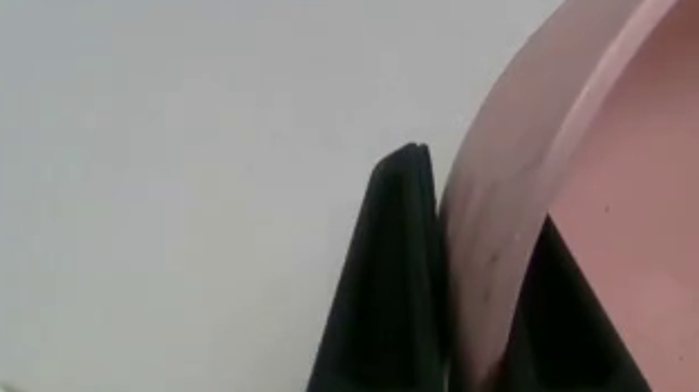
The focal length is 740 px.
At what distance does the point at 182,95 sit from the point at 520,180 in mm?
356

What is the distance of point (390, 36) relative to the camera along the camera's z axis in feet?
1.52

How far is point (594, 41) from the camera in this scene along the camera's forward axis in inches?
3.31

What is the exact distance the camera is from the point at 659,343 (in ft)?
0.52

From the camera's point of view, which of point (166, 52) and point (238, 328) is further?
point (166, 52)

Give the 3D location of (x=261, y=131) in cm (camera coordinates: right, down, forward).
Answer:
(-4.8, -3.5, 40.1)

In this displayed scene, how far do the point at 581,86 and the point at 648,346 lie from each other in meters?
0.10

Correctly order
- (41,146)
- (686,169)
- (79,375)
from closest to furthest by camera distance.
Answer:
(686,169) < (79,375) < (41,146)

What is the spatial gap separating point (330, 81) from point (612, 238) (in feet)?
0.96

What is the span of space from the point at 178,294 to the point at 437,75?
205 millimetres

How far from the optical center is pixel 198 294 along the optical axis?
0.33 m

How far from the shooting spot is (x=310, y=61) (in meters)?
0.44

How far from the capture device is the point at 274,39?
1.488ft

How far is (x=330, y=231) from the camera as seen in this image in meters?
0.35

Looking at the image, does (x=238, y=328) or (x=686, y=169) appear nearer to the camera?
(x=686, y=169)

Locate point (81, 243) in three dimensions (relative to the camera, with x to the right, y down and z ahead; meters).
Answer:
(-0.124, 0.022, 0.343)

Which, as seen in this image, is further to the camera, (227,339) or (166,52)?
(166,52)

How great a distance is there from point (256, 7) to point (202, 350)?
246 millimetres

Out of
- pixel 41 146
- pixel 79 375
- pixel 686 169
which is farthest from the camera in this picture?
pixel 41 146

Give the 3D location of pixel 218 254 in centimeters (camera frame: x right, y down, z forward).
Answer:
(-6.1, 2.7, 34.3)

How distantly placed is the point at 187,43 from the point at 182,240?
151mm

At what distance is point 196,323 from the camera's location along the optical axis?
0.32 meters

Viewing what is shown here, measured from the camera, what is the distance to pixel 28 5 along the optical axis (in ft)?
1.49
